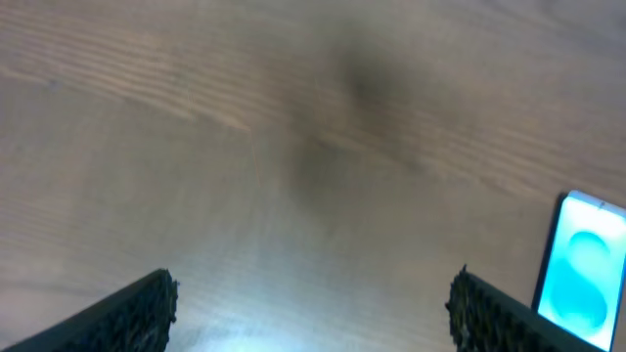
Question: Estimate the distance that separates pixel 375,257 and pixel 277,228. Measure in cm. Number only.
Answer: 9.9

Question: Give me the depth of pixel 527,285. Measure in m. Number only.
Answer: 0.311

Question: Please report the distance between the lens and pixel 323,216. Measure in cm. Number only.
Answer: 31.5

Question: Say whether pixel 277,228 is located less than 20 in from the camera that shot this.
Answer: yes

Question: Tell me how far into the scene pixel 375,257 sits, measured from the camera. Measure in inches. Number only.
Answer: 12.2

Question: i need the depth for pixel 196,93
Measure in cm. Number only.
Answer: 33.3

